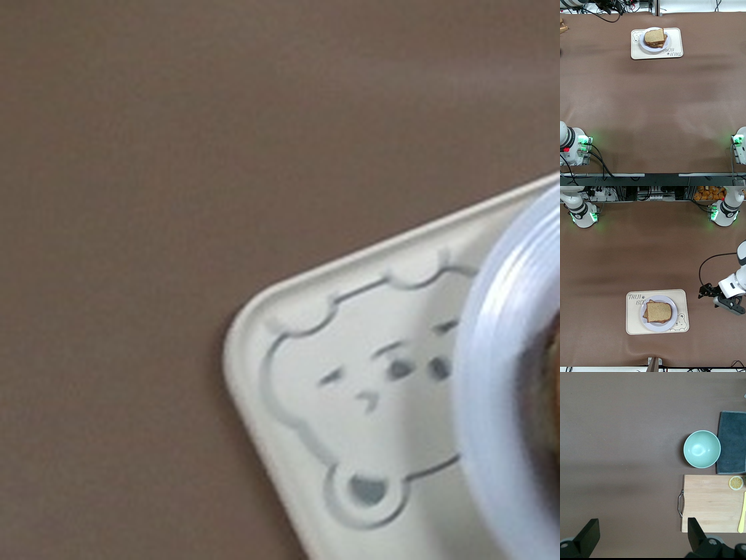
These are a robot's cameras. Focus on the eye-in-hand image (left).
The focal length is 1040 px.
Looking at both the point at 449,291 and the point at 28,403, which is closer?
the point at 28,403

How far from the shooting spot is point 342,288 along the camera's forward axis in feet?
1.50

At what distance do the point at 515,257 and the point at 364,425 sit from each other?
0.320 ft

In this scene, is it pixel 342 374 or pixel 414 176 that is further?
pixel 414 176

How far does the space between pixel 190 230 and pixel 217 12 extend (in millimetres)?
101

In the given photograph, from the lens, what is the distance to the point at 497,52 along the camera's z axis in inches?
19.58

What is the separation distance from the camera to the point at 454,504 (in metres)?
0.44

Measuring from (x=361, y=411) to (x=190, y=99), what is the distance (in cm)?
15.4

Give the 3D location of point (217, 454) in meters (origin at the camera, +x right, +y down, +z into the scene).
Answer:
(-0.025, 0.073, 0.434)

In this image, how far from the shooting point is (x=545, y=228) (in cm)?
44.2

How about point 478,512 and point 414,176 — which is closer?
point 478,512

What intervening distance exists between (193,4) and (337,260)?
13.0cm

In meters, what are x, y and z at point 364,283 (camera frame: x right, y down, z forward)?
(0.038, 0.002, 0.461)

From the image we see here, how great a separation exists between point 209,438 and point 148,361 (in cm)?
4.1

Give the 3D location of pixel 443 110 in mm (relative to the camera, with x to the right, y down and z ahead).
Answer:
(77, -78, 487)

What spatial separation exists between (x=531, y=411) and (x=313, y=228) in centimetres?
12.6

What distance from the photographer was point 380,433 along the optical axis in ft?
1.46

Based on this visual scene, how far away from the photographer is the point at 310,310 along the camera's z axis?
454 mm

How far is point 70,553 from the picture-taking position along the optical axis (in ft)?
1.37

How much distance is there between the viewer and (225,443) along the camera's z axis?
43.6cm

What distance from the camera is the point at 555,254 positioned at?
1.455 ft
